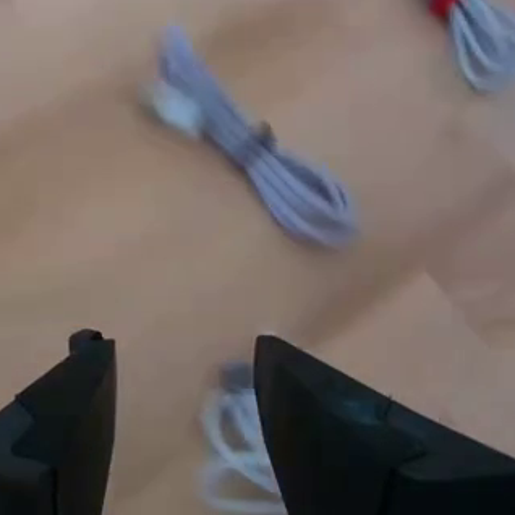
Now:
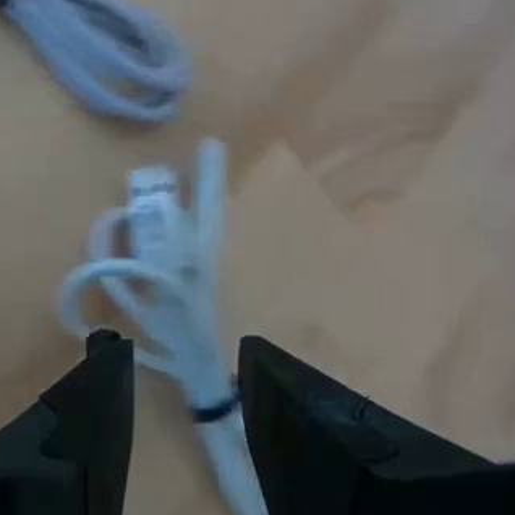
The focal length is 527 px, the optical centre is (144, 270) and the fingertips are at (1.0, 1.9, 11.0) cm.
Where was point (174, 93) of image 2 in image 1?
[345, 226]
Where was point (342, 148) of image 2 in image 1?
[479, 284]
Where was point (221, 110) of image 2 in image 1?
[380, 249]
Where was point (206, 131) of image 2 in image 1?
[367, 263]
